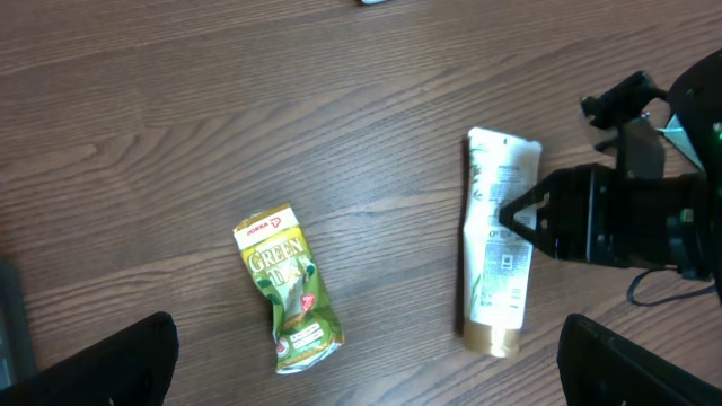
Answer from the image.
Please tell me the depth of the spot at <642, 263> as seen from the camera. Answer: 23.4 cm
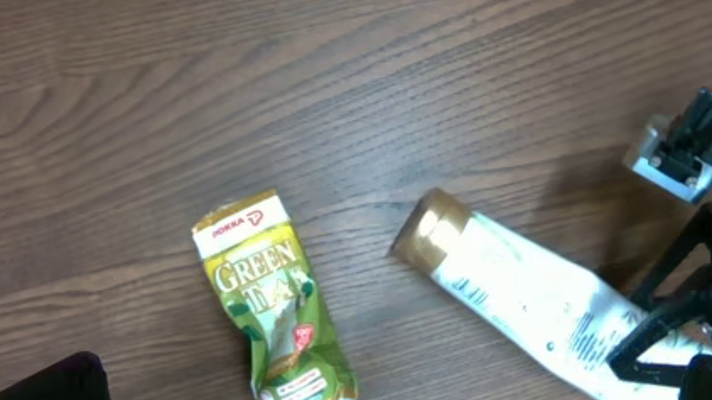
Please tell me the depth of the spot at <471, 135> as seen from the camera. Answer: 37.1 cm
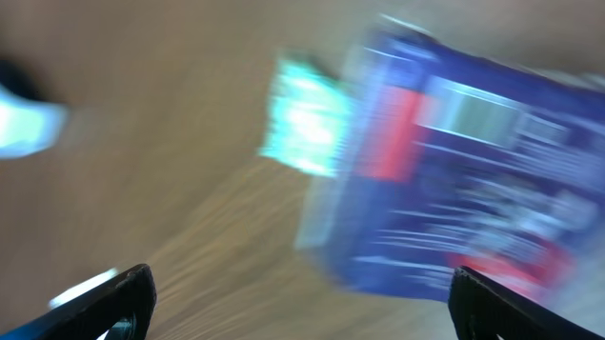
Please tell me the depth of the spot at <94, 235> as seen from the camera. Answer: 38.6 cm
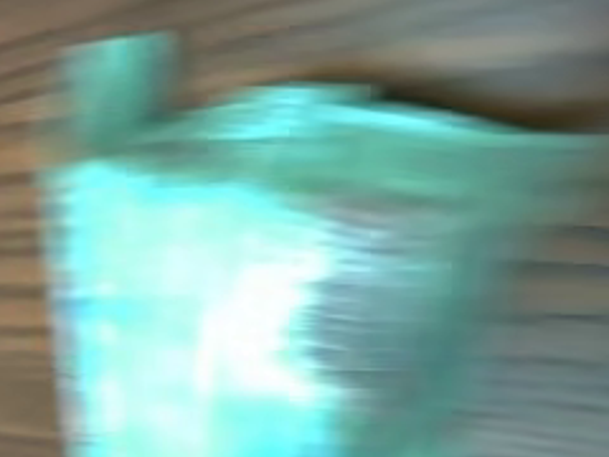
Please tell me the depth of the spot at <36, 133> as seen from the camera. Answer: 15.6 cm
